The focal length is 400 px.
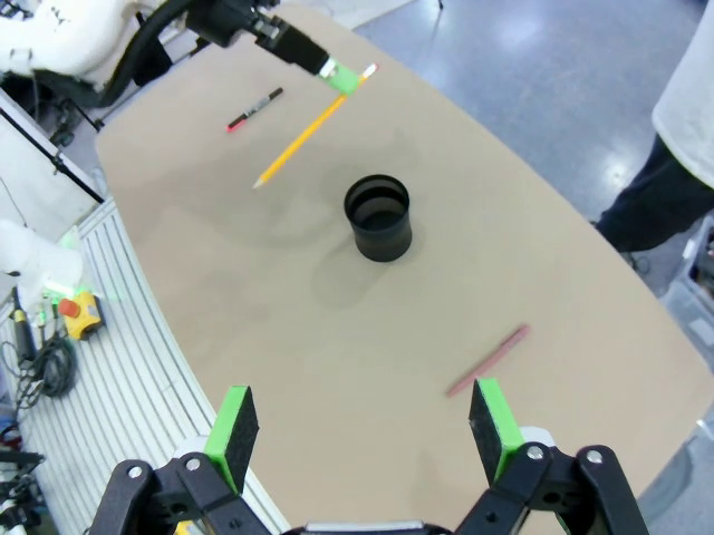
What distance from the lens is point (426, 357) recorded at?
516 millimetres

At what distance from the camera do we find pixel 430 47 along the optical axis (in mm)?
1985

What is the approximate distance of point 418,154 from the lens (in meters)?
0.621

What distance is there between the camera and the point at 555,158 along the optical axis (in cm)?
162.2

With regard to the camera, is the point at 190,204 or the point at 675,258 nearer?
the point at 190,204

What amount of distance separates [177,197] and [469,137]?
516mm

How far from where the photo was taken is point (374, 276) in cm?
56.5

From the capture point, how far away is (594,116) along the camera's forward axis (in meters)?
1.669

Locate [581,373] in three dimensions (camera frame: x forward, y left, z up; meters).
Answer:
(0.472, -0.298, -0.128)

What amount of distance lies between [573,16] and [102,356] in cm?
295.1

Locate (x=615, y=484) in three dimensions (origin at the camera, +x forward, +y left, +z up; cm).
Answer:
(7.3, -6.1, -4.9)

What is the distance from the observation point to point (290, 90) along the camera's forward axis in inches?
28.19

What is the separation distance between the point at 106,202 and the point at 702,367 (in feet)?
4.219

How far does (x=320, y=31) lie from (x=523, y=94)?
1.410 metres

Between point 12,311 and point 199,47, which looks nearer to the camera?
point 12,311

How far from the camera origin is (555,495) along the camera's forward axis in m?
0.086
